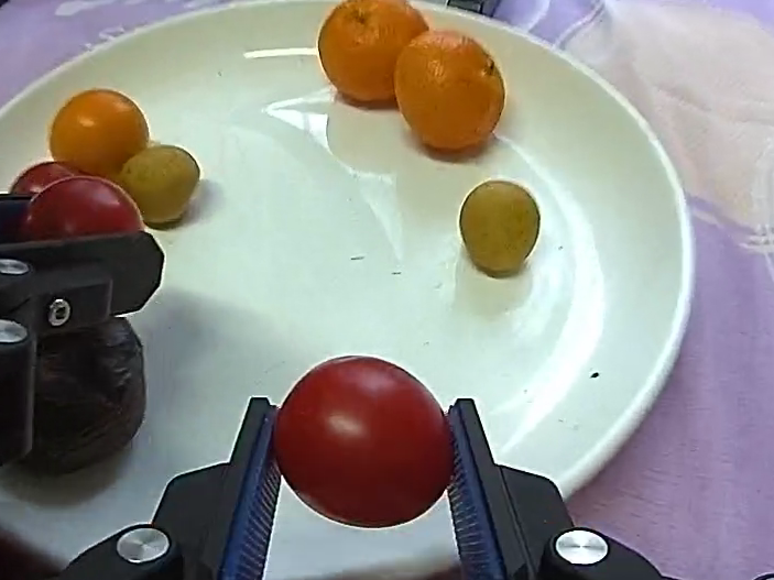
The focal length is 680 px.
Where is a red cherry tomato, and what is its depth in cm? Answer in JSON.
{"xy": [362, 439], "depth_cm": 10.3}
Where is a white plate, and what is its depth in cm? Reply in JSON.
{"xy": [314, 245], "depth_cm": 22.4}
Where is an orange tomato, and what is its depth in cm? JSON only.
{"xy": [99, 131], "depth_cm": 22.6}
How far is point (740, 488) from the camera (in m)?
0.157
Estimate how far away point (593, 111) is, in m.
0.232
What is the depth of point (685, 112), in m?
0.261
